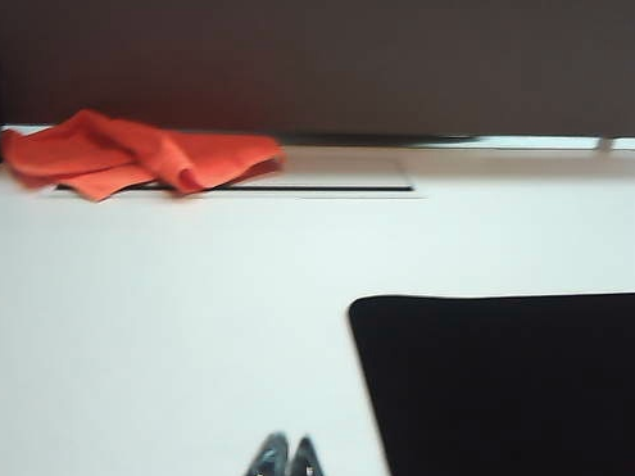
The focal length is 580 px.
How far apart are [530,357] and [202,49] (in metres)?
0.502

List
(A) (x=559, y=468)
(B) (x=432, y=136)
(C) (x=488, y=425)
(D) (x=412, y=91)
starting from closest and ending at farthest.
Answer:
1. (A) (x=559, y=468)
2. (C) (x=488, y=425)
3. (D) (x=412, y=91)
4. (B) (x=432, y=136)

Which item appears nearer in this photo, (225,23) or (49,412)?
(49,412)

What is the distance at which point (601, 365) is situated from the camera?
0.406m

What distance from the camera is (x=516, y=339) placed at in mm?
427

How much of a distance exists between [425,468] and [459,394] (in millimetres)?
66

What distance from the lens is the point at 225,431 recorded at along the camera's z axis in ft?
1.135

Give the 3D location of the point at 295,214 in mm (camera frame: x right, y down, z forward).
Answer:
(-22, -24, 593)

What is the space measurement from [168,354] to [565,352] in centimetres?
28.0

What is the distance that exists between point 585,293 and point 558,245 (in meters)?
0.082

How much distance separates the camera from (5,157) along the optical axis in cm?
66.9

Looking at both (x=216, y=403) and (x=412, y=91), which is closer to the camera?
(x=216, y=403)

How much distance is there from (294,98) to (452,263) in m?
0.324

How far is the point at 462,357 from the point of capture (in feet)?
1.335

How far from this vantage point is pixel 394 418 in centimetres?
35.5

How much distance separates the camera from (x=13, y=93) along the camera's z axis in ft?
2.286

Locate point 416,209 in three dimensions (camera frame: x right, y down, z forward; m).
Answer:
(0.106, -0.030, 0.617)

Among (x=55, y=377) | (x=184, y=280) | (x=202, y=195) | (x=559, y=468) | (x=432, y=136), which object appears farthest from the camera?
(x=432, y=136)

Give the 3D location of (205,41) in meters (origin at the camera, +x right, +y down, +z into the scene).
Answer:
(-0.129, -0.229, 0.682)

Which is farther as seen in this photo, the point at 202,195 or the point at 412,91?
the point at 412,91

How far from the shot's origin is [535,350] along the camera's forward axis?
416 mm

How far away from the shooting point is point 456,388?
14.93 inches

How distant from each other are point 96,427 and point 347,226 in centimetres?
30.3
